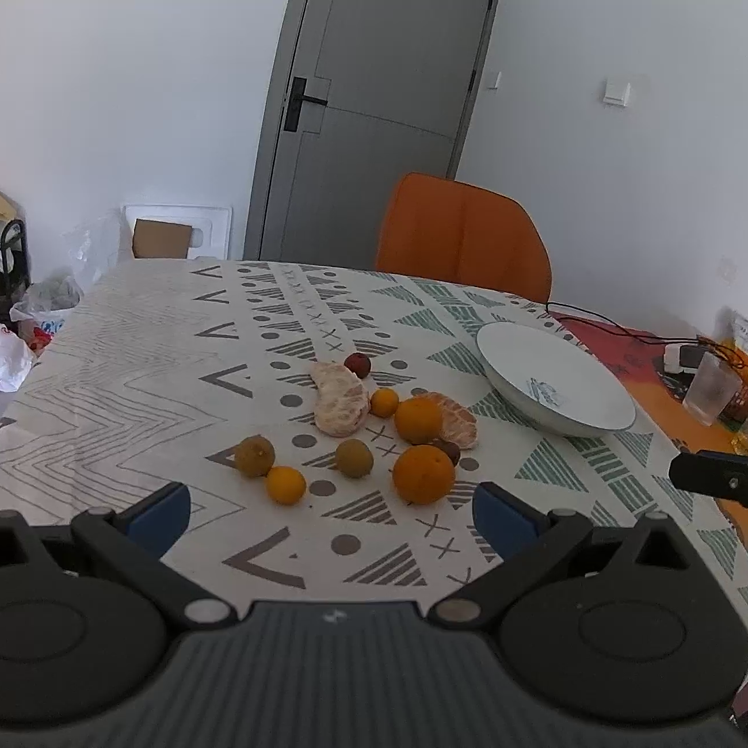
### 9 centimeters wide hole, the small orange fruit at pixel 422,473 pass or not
Yes.

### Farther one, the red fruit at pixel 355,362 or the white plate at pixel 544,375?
white plate

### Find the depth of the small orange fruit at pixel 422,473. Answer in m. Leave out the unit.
0.264

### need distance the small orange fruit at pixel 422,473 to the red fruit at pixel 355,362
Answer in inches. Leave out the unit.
5.6

